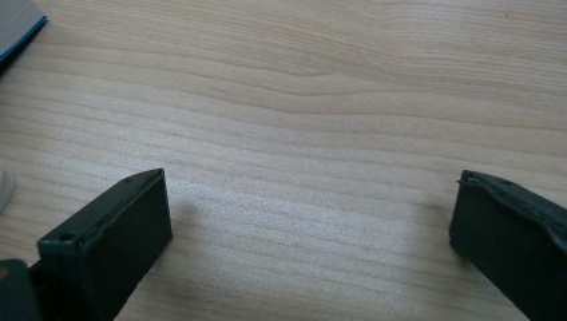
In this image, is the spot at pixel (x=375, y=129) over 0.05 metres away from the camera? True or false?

true

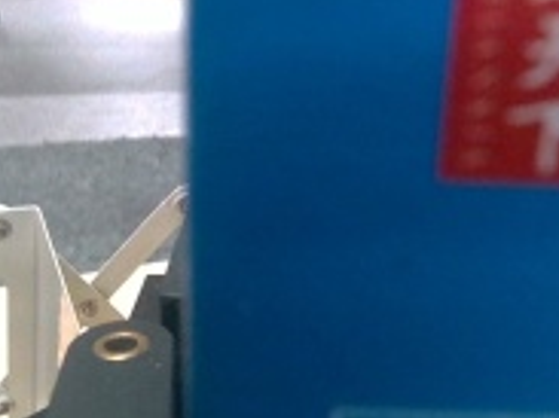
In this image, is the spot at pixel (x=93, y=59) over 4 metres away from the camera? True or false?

false

